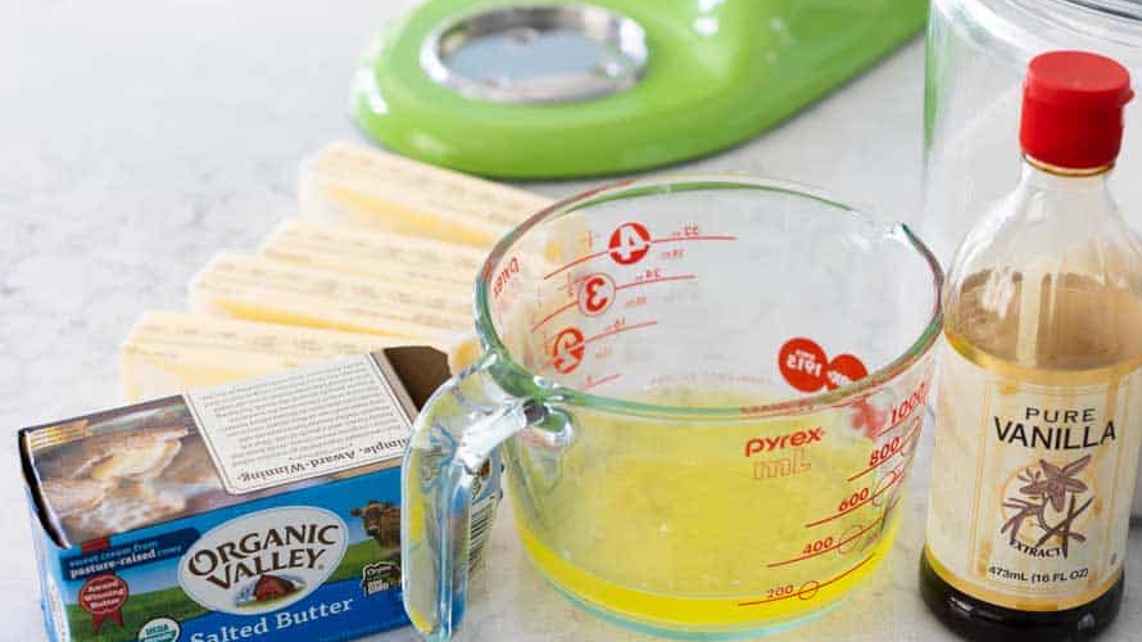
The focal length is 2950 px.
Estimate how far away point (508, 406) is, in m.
0.887
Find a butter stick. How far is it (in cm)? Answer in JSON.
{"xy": [223, 352], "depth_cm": 99.8}
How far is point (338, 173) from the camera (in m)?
1.120
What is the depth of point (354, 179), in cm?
111.8
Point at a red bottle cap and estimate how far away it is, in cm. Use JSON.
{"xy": [1073, 112], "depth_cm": 84.6}
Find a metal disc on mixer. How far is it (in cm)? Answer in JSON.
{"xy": [538, 53], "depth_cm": 124.9}
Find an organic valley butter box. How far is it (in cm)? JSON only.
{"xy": [223, 520], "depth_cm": 89.3}
